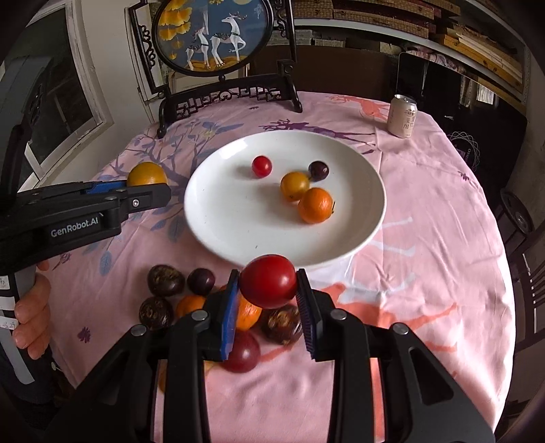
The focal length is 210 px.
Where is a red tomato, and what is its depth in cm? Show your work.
Position in the image: (267, 282)
Opposite edges: (239, 283), (296, 279)
Apparent size = √((296 - 239)² + (283 - 279)²) = 57 px
Physical size ≈ 3.0 cm
Depth = focal length × physical size / apparent size = 210 × 3.0 / 57 = 11.1 cm
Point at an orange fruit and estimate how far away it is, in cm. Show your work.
Position in the image: (315, 207)
Opposite edges: (302, 217), (329, 194)
Apparent size = √((329 - 302)² + (217 - 194)²) = 35 px
Physical size ≈ 3.9 cm
Depth = focal length × physical size / apparent size = 210 × 3.9 / 35 = 23.4 cm
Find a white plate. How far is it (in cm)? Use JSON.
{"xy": [239, 214], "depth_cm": 25.9}
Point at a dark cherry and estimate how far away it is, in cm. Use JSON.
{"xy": [165, 280], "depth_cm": 18.5}
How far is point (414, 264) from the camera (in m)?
0.193
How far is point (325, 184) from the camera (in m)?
0.279
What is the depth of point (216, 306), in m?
0.086
